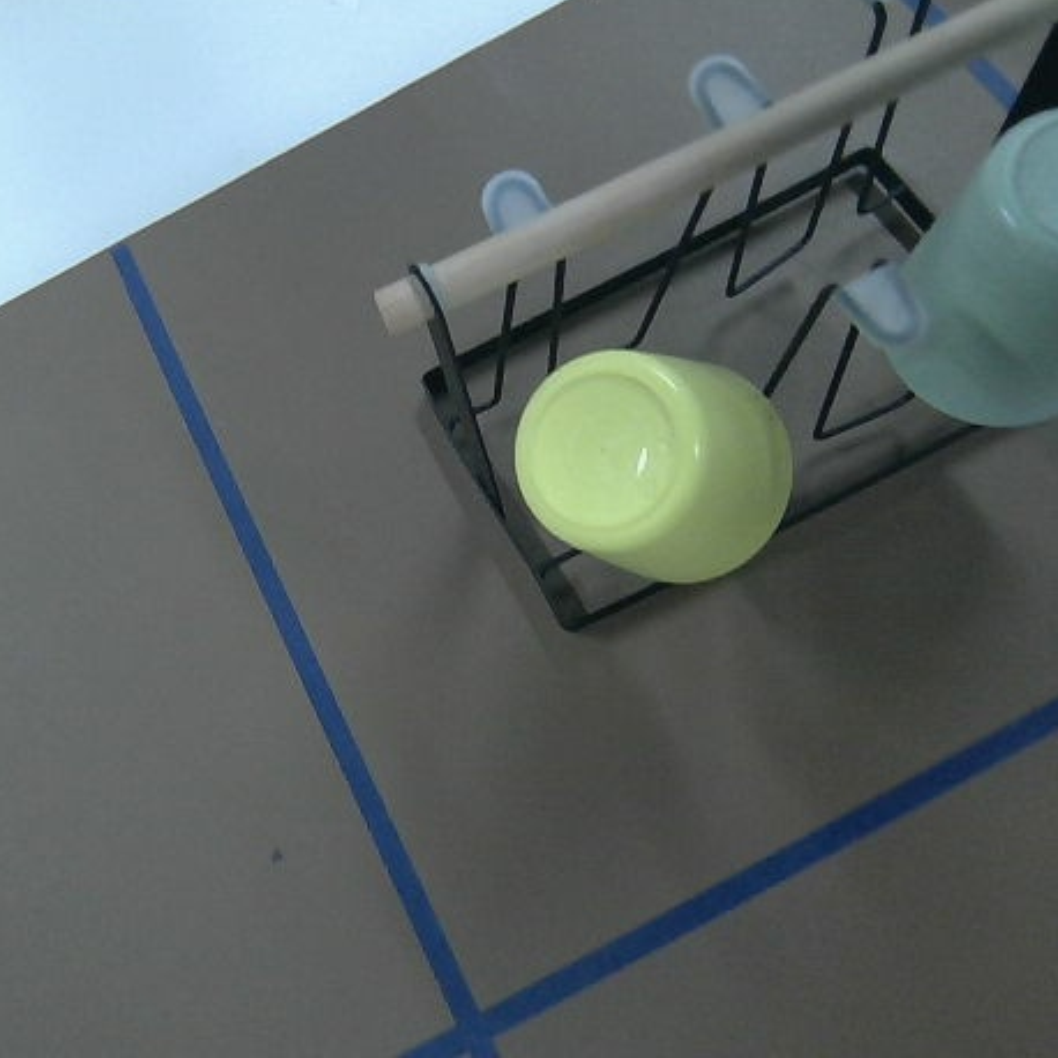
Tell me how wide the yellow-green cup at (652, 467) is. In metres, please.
I'd say 0.066 metres.
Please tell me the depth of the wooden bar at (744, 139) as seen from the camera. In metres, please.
Close to 0.306 metres.
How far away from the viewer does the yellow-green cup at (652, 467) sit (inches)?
Close to 11.8 inches.
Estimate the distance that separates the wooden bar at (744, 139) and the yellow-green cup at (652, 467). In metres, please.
Best guess: 0.098 metres.
